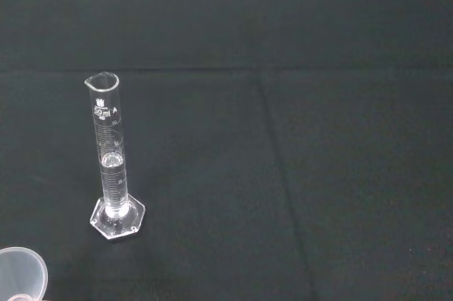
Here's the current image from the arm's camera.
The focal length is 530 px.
To bring the cylinder to the horizontal middle of the image, push it to the right.
The horizontal direction the funnel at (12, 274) must move in the image to reach the cylinder is right.
Looking at the image, the funnel is positioned relative to the cylinder in this vertical direction: down.
